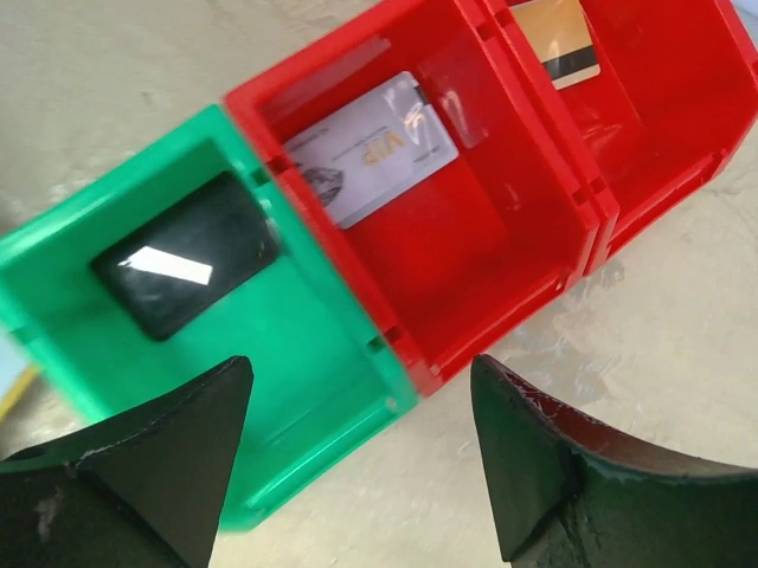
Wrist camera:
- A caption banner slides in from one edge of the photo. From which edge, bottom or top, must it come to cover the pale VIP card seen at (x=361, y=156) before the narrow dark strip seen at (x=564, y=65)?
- bottom
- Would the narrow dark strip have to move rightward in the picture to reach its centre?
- no
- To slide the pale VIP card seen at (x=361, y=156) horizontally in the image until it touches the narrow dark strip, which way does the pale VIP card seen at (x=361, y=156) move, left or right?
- right
